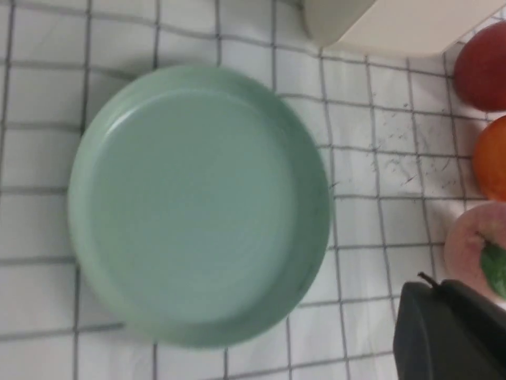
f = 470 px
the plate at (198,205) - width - 7.2 in
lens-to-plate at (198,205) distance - 12.9 in
